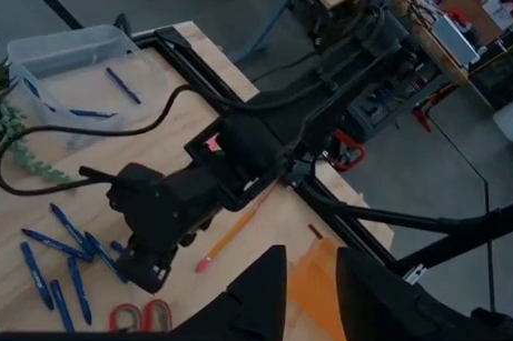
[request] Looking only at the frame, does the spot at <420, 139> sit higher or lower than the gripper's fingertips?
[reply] The spot at <420, 139> is higher in the frame.
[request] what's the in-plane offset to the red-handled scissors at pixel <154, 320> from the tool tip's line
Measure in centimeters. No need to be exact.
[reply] Shift 18 cm to the left and 26 cm down.
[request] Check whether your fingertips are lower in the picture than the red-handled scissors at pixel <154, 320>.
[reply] No.
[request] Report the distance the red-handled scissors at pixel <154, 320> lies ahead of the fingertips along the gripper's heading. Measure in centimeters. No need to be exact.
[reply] About 30 cm, forward only.
